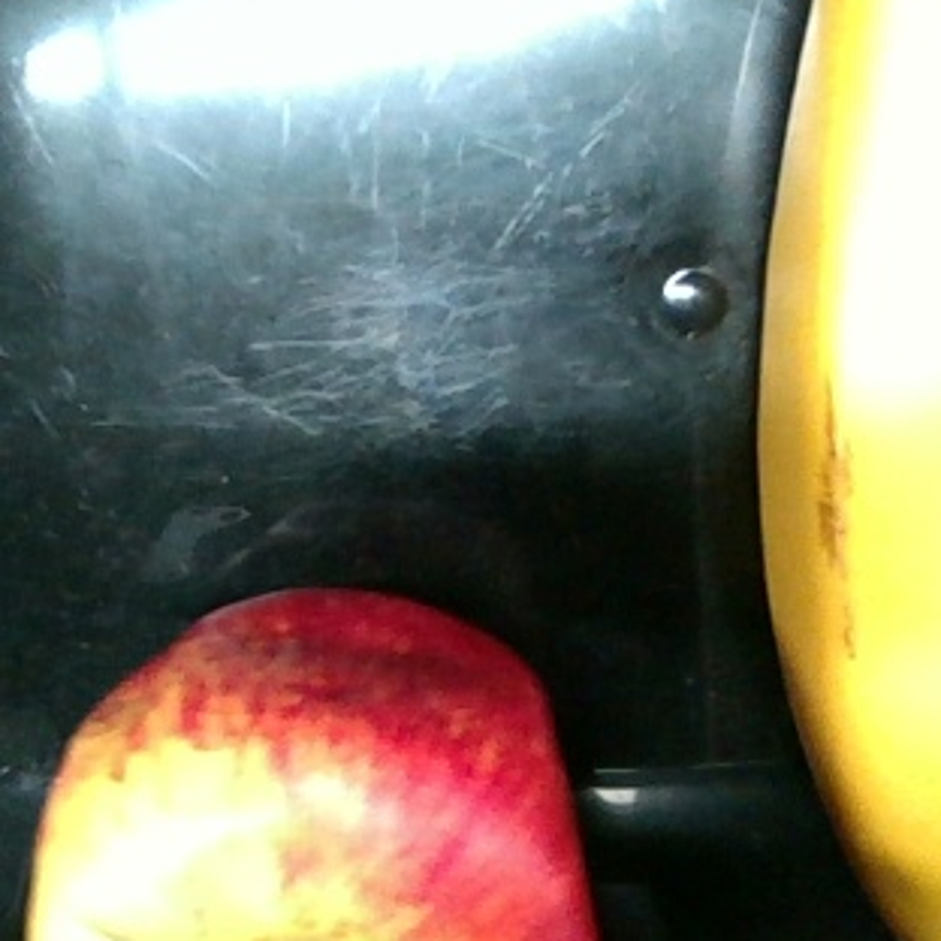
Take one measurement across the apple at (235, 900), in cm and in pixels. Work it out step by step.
Real size ≈ 6.1 cm
Endpoints: (31, 900), (592, 900)
Size in pixels = 592 − 31 = 561 px
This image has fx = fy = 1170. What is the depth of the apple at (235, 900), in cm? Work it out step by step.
Depth = focal length × real size / size in pixels = 1170 × 6.1 / 561 = 12.7 cm
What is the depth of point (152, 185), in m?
0.167
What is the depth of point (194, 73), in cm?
16.4
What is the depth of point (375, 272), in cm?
16.8
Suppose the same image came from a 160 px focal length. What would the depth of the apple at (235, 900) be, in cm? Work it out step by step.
Depth = focal length × real size / size in pixels = 160 × 6.1 / 561 = 1.7 cm
